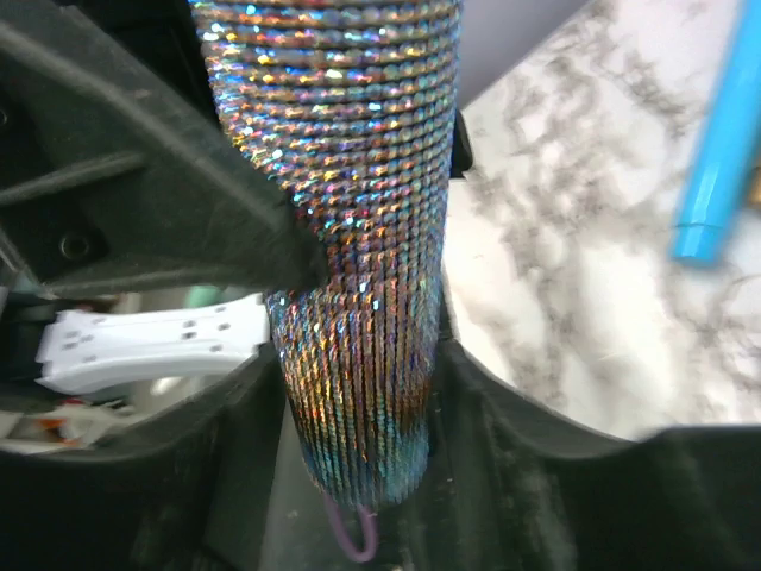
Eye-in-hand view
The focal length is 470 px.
**Robot, is the glitter-covered microphone near column 334, row 89 under 23 cm from your finger tips? Yes or no?**
Yes.

